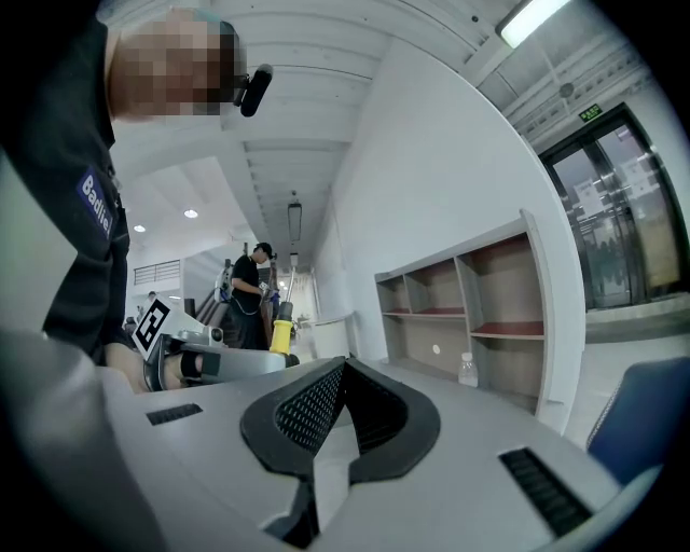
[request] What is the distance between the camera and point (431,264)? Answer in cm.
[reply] roughly 58.4 centimeters
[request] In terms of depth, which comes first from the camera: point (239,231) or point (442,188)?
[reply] point (442,188)
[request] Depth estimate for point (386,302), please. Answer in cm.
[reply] roughly 102.1 centimeters
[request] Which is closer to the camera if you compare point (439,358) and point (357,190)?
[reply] point (439,358)
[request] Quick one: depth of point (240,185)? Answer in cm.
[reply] roughly 160.7 centimeters
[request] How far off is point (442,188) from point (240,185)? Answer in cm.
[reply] roughly 208.2 centimeters
